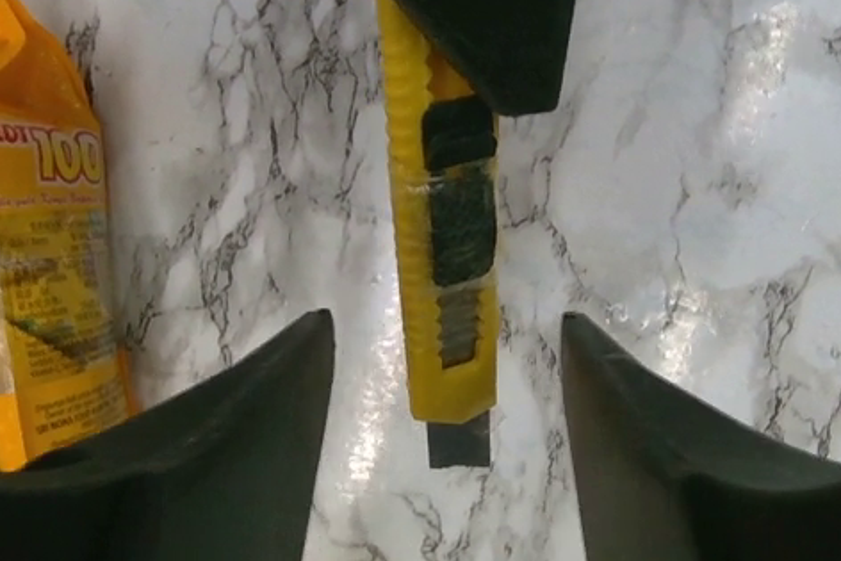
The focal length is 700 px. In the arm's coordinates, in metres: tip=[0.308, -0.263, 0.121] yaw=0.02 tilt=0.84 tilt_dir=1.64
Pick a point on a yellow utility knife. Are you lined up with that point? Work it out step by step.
Yellow utility knife: at (442, 234)
Spot straight below the gripper: (446, 328)
Offset right in the image ≈ 0.000 m
Offset up in the image ≈ 0.021 m
Image right, in the arm's axes = (cos(yaw), sin(yaw)) = (cos(0.02), sin(0.02)) = (1.000, 0.020)
Image up, in the arm's axes = (-sin(yaw), cos(yaw)) = (-0.020, 1.000)
Move = offset right * image right + offset up * image up = 0.000 * (1.000, 0.020) + 0.021 * (-0.020, 1.000) = (0.000, 0.021) m
Goal = tip + move = (0.308, -0.263) + (0.000, 0.021) = (0.308, -0.242) m
Distance to move = sqrt(0.000^2 + 0.021^2) = 0.021 m
Lined up (within 0.02 m)? 0.021 >= 0.02, so no
